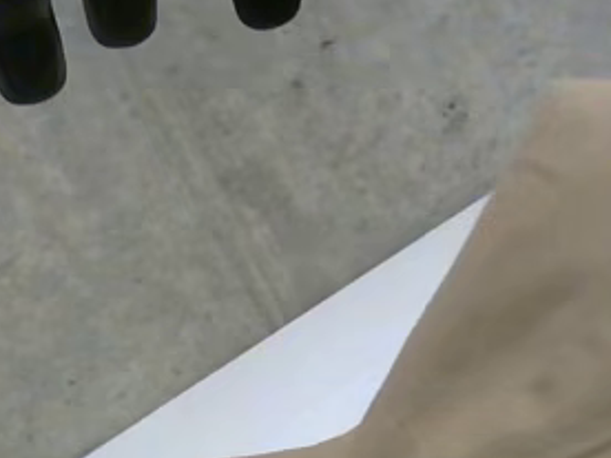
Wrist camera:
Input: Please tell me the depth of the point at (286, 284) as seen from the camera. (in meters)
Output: 0.66 m
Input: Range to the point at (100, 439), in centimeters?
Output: 60 cm
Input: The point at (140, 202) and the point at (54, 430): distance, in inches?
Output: 7 in
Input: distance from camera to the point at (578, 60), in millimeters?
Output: 770 mm
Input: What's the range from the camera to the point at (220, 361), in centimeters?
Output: 63 cm
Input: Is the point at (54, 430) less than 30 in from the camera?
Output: yes
